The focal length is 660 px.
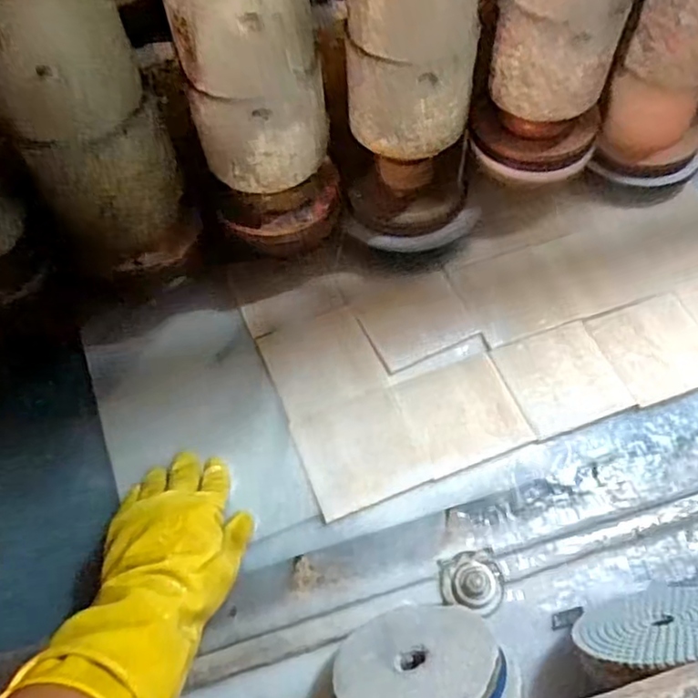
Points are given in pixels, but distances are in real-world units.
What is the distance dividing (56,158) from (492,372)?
15.25 inches

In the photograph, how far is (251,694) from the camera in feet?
1.595

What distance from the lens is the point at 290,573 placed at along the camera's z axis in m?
0.518

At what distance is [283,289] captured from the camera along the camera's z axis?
2.111 ft

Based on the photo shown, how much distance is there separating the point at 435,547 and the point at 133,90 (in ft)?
1.335

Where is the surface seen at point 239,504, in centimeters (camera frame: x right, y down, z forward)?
(-9.0, 12.7, 54.1)

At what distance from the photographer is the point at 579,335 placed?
0.607m

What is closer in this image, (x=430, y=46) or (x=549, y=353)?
(x=430, y=46)

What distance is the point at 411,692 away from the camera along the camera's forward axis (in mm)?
423

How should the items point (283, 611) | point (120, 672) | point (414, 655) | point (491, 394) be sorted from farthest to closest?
1. point (491, 394)
2. point (283, 611)
3. point (414, 655)
4. point (120, 672)

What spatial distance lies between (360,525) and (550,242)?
330 millimetres

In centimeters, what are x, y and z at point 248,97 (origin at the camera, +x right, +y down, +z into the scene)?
(-7.0, -17.3, 45.7)

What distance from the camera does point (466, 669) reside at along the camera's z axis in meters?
0.431

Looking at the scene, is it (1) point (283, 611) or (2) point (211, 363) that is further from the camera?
(2) point (211, 363)

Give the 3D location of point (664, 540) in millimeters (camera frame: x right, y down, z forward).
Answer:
(252, 153, 527)

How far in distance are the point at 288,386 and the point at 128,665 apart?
11.11 inches

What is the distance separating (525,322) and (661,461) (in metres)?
0.165

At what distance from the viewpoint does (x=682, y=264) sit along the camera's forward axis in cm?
63.2

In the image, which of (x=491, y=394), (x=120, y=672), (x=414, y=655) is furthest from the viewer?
(x=491, y=394)

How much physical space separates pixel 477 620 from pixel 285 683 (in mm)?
150

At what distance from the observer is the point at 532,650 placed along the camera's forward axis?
0.490 m

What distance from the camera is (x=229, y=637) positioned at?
0.500 metres

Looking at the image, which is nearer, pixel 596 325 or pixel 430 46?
pixel 430 46
